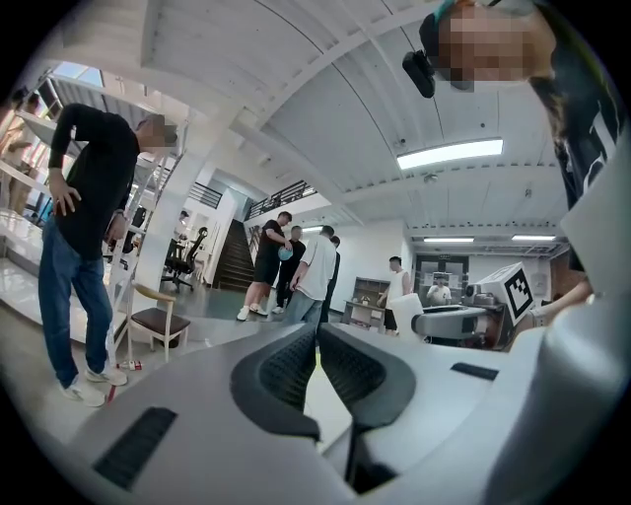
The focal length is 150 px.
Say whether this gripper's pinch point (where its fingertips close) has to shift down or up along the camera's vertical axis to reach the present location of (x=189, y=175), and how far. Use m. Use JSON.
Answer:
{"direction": "up", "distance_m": 0.823}

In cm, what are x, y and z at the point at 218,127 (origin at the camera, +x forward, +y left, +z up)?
(122.4, 111.0, 142.6)

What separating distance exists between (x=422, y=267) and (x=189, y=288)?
22.005ft

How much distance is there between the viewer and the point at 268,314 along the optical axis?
226.0cm

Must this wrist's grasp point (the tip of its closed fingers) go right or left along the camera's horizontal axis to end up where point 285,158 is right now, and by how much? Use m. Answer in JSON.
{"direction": "left", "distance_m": 0.457}

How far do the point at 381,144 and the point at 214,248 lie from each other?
12.668 feet

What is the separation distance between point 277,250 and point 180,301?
60.83 inches

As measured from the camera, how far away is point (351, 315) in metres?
3.279

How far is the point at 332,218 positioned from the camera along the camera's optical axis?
13.967 feet

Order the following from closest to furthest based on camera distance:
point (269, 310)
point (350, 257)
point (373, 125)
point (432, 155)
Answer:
point (432, 155)
point (373, 125)
point (269, 310)
point (350, 257)

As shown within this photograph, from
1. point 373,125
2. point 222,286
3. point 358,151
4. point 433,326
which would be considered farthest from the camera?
point 222,286

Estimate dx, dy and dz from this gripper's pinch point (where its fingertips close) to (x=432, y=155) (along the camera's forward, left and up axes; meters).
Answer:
(1.066, -1.237, 1.085)

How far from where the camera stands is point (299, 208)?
12.769ft

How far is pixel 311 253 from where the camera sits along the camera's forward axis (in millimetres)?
1695

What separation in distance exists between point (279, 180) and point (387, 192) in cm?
698.6

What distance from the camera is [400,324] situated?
176 millimetres

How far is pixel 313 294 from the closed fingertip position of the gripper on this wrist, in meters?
1.587

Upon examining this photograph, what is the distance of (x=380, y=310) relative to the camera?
2731 mm

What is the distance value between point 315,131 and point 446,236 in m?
3.816

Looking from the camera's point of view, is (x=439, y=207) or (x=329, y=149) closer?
(x=329, y=149)

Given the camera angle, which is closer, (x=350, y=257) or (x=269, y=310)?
(x=269, y=310)

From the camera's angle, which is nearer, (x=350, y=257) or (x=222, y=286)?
(x=222, y=286)

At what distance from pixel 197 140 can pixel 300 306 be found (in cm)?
214.8

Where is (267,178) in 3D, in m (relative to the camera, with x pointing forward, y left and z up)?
(7.246, 2.536, 3.942)

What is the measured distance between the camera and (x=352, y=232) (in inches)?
160.59

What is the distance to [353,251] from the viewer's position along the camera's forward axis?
387.8cm

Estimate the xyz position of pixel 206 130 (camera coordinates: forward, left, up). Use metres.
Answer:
(1.141, 1.197, 1.338)
